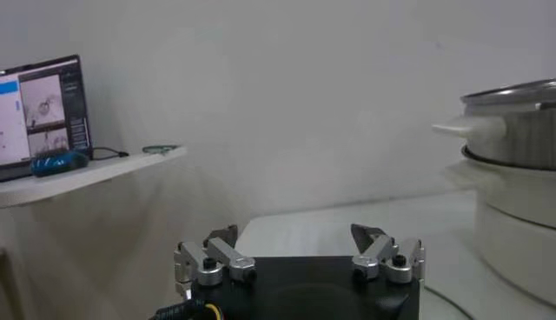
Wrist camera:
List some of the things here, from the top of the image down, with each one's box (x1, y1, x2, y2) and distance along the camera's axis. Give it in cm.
1. laptop: [0, 55, 92, 182]; 69.7 cm
2. white electric steamer pot: [434, 79, 556, 305]; 28.9 cm
3. white wall shelf: [0, 147, 187, 209]; 31.2 cm

